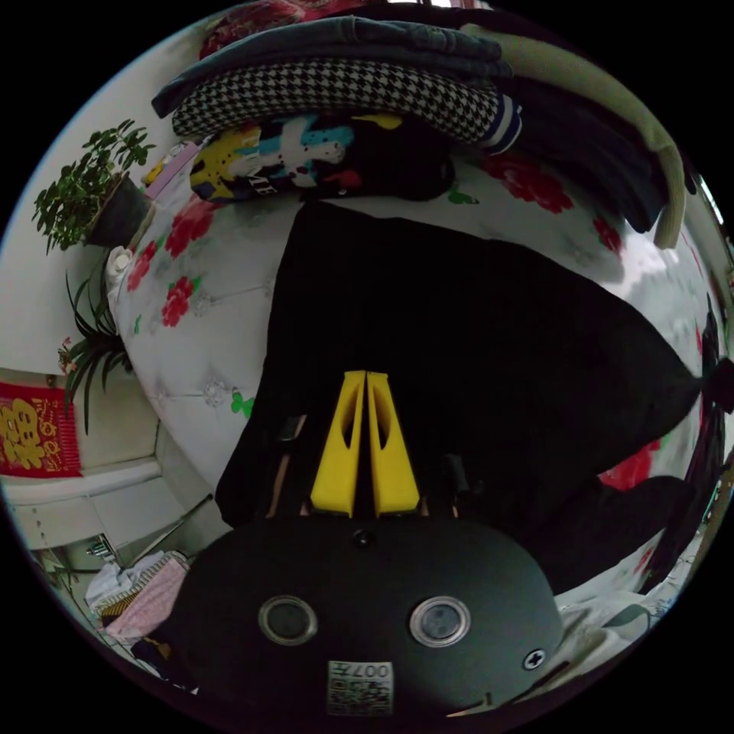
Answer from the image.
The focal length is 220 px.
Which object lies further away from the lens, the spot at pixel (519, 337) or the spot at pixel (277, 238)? the spot at pixel (277, 238)
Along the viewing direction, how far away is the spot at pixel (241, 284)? 9 inches
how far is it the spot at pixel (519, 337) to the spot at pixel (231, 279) 14 inches
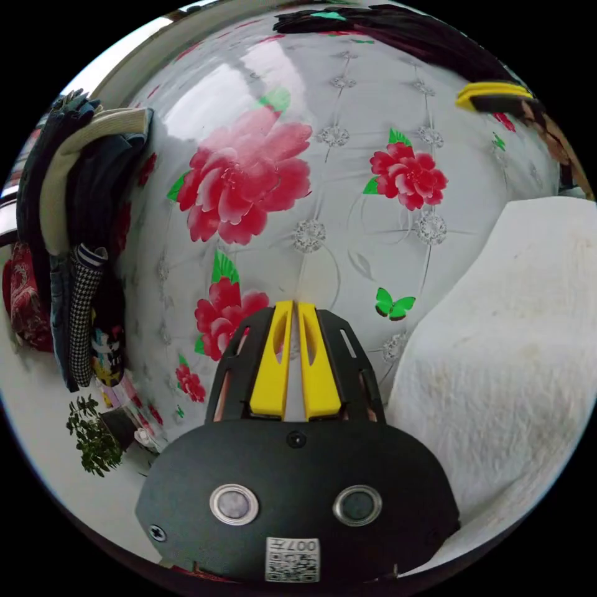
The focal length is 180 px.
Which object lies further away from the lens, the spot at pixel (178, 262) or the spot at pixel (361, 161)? the spot at pixel (178, 262)
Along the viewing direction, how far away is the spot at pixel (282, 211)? 7 inches
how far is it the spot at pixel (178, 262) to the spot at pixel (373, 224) 11 inches
